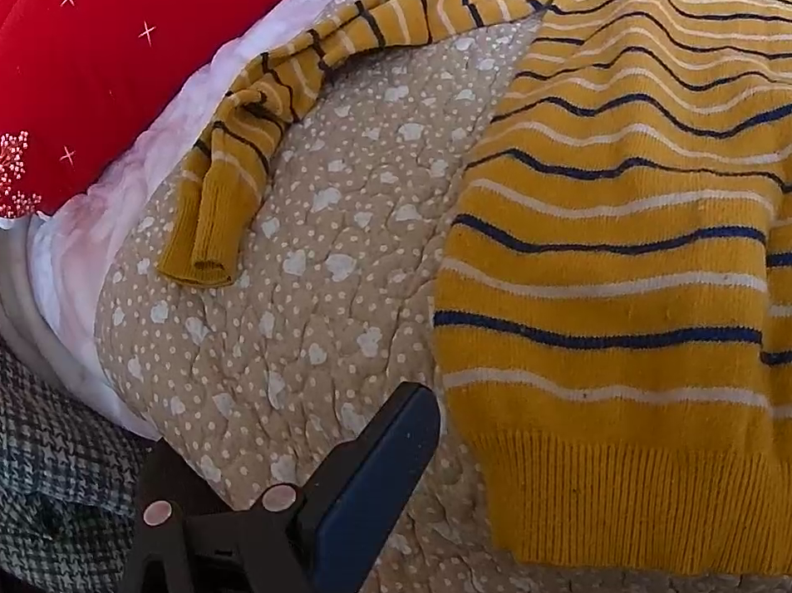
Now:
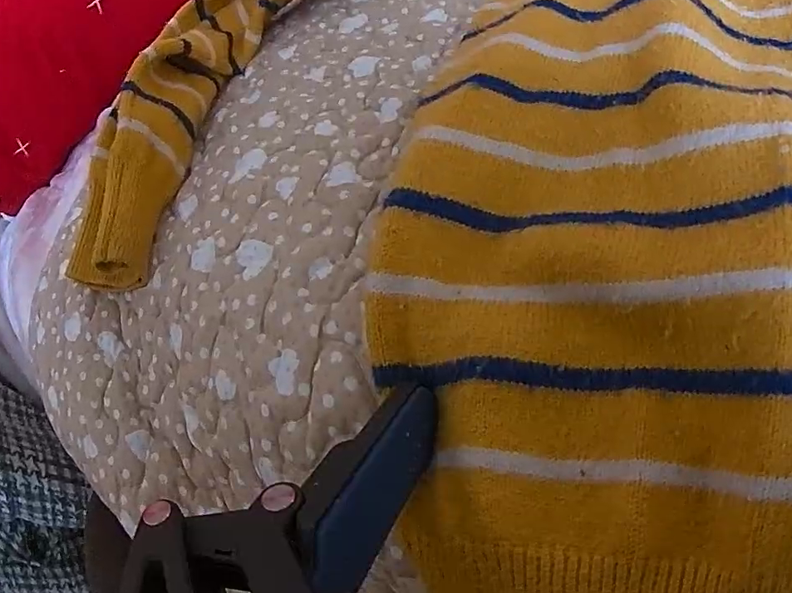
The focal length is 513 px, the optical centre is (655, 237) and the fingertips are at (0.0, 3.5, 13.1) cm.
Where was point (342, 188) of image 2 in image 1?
[408, 223]
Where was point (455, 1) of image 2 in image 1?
[480, 84]
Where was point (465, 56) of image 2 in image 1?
[499, 135]
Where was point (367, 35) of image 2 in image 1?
[411, 105]
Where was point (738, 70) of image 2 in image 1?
[682, 156]
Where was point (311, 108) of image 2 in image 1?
[373, 161]
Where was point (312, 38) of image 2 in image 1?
[364, 102]
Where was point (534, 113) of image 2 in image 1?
[548, 180]
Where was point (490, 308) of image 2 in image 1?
[522, 299]
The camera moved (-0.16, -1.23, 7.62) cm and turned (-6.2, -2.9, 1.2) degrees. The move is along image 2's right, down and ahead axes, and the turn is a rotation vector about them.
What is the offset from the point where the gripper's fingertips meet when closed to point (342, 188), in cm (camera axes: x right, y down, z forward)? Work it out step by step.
Same point in image 1: (408, 223)
Lens distortion: too large to triangulate
Estimated depth ≈ 14.4 cm
Right of the camera ≈ -10.2 cm
Down from the camera ≈ -1.6 cm
From the fingertips = (right, down, depth) − fingertips = (-10.2, -1.6, 14.4) − (0.0, 3.5, 13.1) = (-10.2, -5.1, 1.3) cm
Would the fingertips close on that exact spot? no
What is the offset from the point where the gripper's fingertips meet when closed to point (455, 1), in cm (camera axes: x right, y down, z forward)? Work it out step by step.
Same point in image 1: (480, 84)
Lens distortion: too large to triangulate
Estimated depth ≈ 20.8 cm
Right of the camera ≈ -9.3 cm
Down from the camera ≈ -11.0 cm
From the fingertips = (right, down, depth) − fingertips = (-9.3, -11.0, 20.8) − (0.0, 3.5, 13.1) = (-9.3, -14.5, 7.7) cm
Would the fingertips close on that exact spot? no
